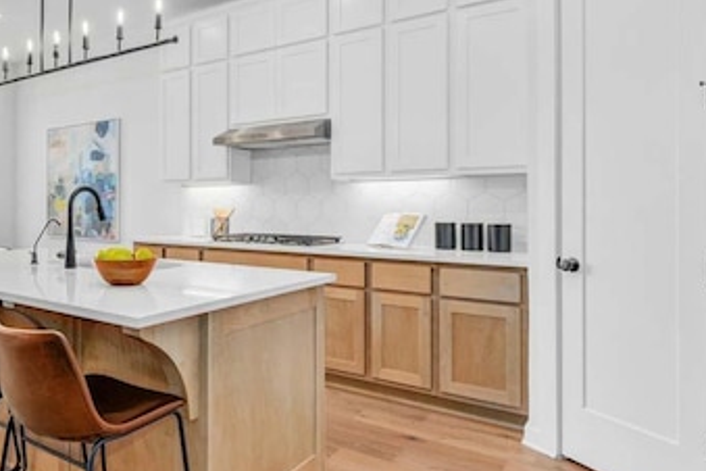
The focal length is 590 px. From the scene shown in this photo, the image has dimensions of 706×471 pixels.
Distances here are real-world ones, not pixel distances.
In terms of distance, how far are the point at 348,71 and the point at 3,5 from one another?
310cm

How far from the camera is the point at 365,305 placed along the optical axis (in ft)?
12.1

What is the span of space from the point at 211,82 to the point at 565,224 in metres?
2.88

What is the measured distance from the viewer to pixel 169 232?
5.42 m

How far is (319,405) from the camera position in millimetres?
2478

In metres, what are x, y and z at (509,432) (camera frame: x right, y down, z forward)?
(0.74, 0.99, 3.29)

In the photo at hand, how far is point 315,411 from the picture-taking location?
2.46 meters

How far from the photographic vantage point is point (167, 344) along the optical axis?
1.69m

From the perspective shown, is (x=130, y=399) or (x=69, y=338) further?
(x=69, y=338)

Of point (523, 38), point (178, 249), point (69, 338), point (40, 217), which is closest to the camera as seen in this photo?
point (69, 338)

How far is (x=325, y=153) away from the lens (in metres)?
4.53

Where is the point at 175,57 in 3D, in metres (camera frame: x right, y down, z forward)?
(-1.48, -1.49, 4.69)

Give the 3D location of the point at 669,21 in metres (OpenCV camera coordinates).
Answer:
(1.14, -0.81, 2.48)

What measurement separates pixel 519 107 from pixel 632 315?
1.32 meters

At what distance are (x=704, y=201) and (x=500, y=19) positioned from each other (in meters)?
1.60

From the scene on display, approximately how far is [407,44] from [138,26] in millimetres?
2860

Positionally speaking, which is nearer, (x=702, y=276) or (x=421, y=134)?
(x=702, y=276)

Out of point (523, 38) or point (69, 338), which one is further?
point (523, 38)

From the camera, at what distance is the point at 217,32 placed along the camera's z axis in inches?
177

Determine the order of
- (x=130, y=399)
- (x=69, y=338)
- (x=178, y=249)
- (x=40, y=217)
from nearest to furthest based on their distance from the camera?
(x=130, y=399) → (x=69, y=338) → (x=178, y=249) → (x=40, y=217)

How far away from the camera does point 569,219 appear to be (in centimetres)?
286

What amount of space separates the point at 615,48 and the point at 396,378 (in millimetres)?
2013

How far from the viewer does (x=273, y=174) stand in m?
4.76
